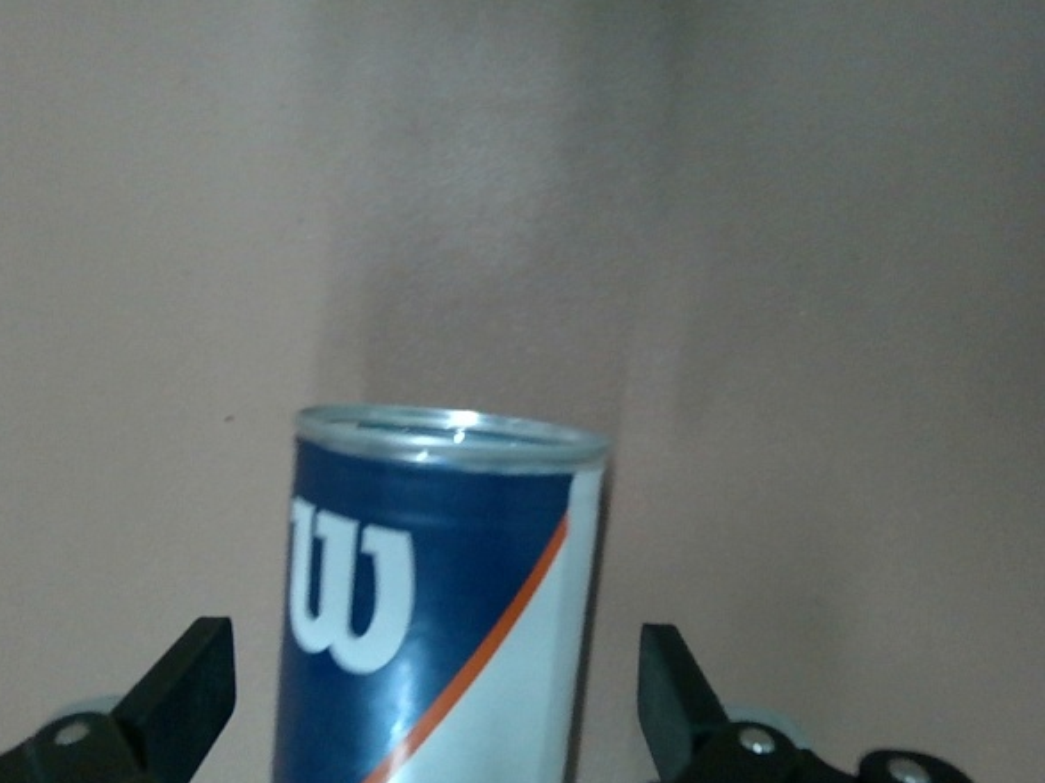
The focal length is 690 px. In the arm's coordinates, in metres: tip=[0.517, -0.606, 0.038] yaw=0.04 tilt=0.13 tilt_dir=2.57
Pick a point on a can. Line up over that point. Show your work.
Can: pixel (440, 573)
Spot straight below the gripper: (437, 663)
Gap right in the image: about 0.006 m
Gap up in the image: about 0.029 m
Image right, in the arm's axes = (cos(yaw), sin(yaw)) = (cos(0.04), sin(0.04)) = (0.999, 0.040)
Image up, in the arm's axes = (-sin(yaw), cos(yaw)) = (-0.040, 0.999)
Move = gap right * image right + gap up * image up = 0.006 * (0.999, 0.040) + 0.029 * (-0.040, 0.999) = (0.005, 0.029) m
New position = tip + move = (0.517, -0.606) + (0.005, 0.029) = (0.522, -0.577) m
Distance to move = sqrt(0.005^2 + 0.029^2) = 0.029 m
Lined up before moving (within 0.02 m)? 0.029 >= 0.02, so no
